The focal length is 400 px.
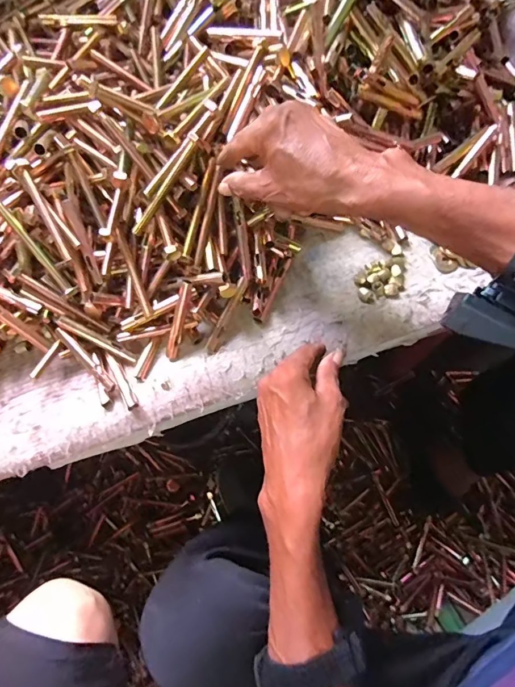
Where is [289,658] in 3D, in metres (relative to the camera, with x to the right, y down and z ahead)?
(0.023, 0.223, 0.279)

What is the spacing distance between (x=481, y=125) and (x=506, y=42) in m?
0.115

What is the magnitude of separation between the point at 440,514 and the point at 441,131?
688 millimetres

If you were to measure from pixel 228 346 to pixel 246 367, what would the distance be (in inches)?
1.20

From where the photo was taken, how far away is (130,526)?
77.7cm

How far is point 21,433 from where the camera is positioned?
0.399 metres

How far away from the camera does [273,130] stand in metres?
0.306

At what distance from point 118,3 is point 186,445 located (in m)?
0.681

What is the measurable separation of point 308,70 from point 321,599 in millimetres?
492

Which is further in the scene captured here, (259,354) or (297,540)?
(259,354)

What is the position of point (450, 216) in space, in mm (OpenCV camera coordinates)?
(130, -86, 280)

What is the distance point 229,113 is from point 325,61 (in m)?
0.118

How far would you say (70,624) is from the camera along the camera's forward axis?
38.4cm

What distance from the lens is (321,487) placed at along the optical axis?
0.298 metres

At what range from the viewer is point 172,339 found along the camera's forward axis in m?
0.412

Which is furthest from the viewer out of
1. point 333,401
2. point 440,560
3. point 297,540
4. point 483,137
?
point 440,560

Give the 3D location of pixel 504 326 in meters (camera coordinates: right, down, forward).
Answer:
(0.178, -0.012, 0.299)

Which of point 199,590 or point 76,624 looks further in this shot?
point 76,624

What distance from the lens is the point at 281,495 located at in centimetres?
30.4

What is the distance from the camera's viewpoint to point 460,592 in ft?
2.415

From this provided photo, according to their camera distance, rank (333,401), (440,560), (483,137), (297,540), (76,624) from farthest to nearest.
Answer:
(440,560)
(483,137)
(76,624)
(333,401)
(297,540)

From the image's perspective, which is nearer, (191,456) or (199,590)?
(199,590)

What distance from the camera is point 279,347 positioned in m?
0.423
